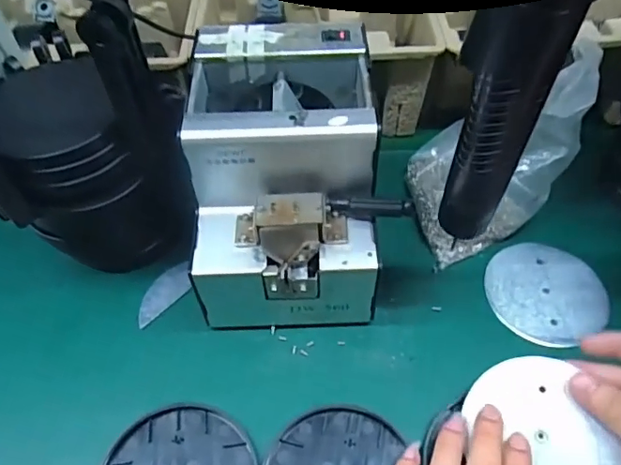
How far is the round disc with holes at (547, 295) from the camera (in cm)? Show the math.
Edges: (485, 294), (608, 294)
Actual span ≈ 9.7 cm
Span in the image = 608 - 485 = 123 px
Focal length ≈ 520 px
Distance = focal length * actual span / span in the image = 520 * 9.7 / 123 = 41.0 cm
